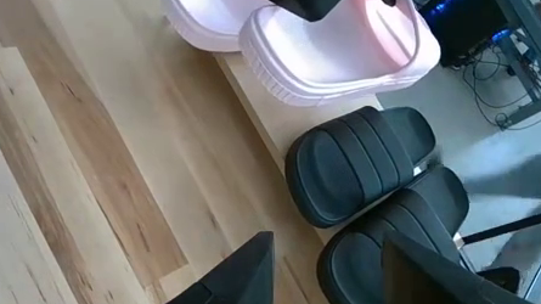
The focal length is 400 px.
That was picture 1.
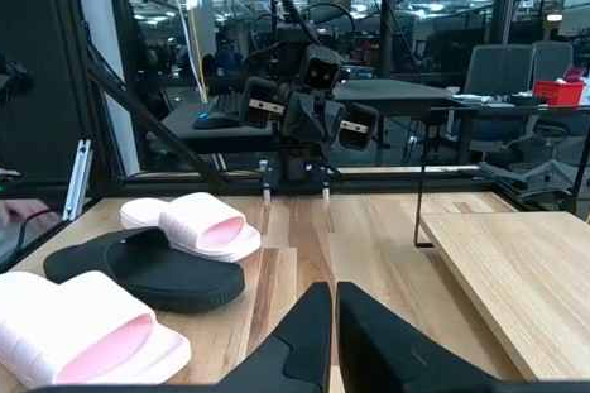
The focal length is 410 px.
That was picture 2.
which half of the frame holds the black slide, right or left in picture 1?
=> right
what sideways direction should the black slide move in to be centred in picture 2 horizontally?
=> right
